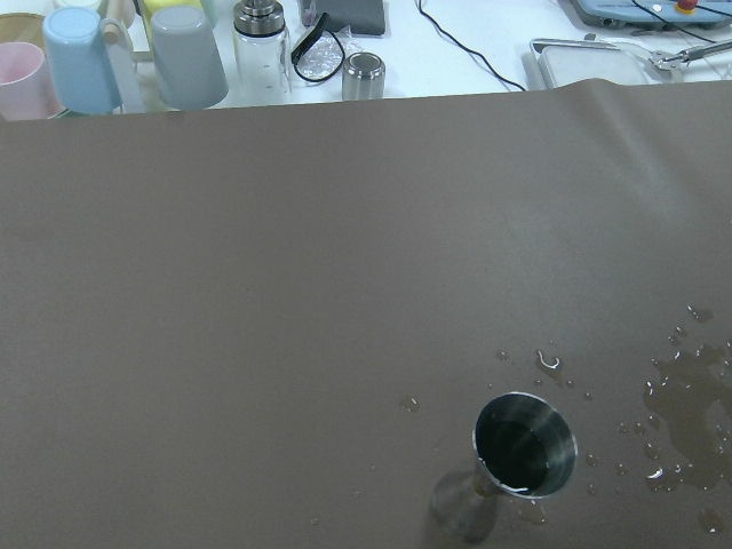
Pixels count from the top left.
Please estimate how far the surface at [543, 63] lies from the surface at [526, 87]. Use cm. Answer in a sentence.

The surface at [543, 63] and the surface at [526, 87] are 3.9 cm apart.

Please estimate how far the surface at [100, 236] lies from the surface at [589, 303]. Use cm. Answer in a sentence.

The surface at [100, 236] and the surface at [589, 303] are 39.7 cm apart.

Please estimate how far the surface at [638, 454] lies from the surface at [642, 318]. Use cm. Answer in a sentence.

The surface at [638, 454] and the surface at [642, 318] are 11.4 cm apart.

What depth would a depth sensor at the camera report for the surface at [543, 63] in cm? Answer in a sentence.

In this image, the depth of the surface at [543, 63] is roughly 76.4 cm.

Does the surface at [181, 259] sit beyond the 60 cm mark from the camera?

nope

